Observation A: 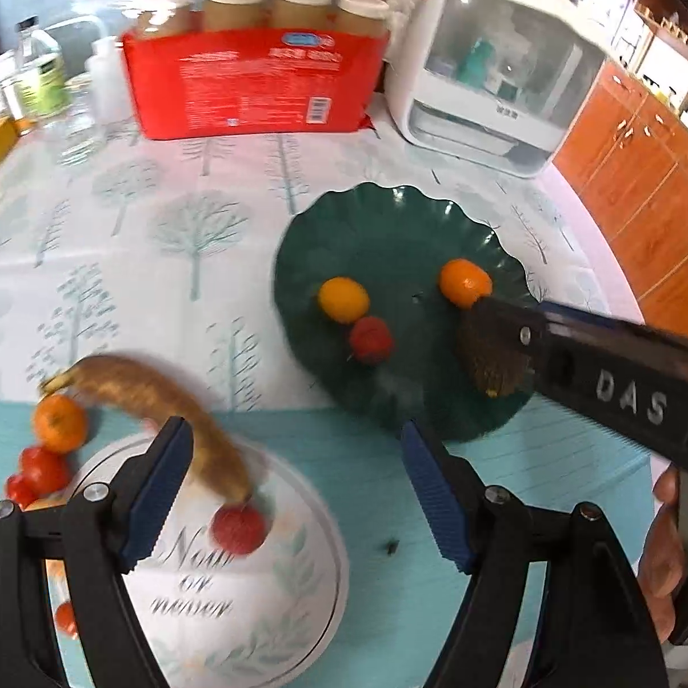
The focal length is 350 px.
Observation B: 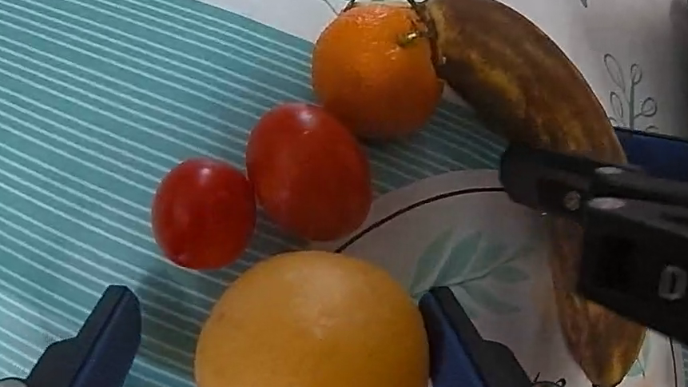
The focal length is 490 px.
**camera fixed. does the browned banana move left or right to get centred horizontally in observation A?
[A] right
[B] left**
A

